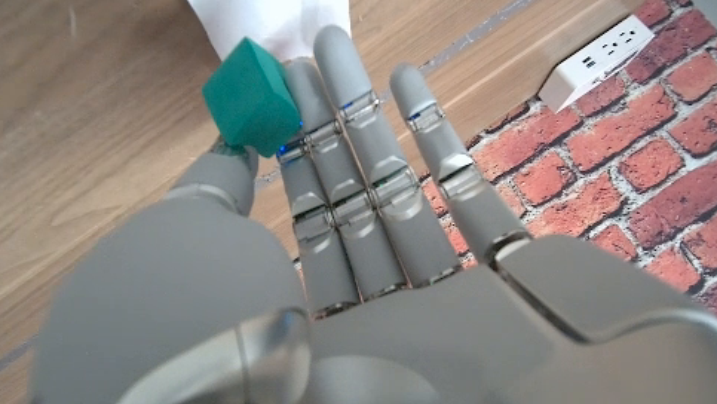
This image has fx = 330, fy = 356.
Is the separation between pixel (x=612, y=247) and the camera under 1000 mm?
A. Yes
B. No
A
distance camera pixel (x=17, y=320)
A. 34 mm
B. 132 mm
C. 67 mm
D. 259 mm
D
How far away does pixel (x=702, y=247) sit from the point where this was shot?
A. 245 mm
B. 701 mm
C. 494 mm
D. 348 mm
C
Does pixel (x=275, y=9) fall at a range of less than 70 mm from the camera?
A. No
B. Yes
A
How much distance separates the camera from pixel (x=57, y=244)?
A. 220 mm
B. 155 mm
A
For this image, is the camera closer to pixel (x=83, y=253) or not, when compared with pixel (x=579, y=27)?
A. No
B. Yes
B
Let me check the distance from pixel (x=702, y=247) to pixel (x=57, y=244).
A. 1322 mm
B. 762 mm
B
